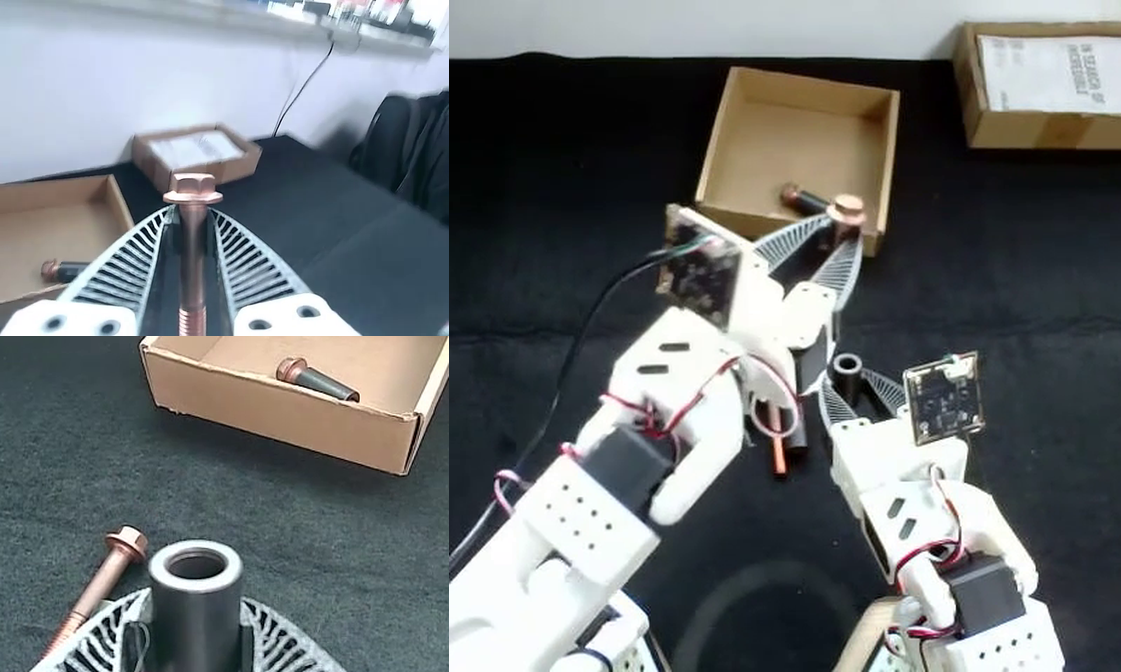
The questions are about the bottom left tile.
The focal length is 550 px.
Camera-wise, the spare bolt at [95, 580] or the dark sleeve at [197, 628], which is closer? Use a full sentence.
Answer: Comparing the spare bolt at [95, 580] with the dark sleeve at [197, 628], the nearer to the camera is the dark sleeve.
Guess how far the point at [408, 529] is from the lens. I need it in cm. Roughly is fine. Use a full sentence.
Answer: In camera coordinates, the point at [408, 529] has a depth of 26 cm.
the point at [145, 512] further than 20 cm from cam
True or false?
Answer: true
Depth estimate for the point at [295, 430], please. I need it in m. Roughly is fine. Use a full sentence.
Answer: The estimated depth of the point at [295, 430] from the camera is 0.29 m.
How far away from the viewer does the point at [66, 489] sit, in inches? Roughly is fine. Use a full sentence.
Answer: The point at [66, 489] has a depth from the camera of 12 in.
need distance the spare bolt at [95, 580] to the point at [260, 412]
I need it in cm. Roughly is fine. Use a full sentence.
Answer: The Euclidean distance from the spare bolt at [95, 580] to the point at [260, 412] measures 12 cm.
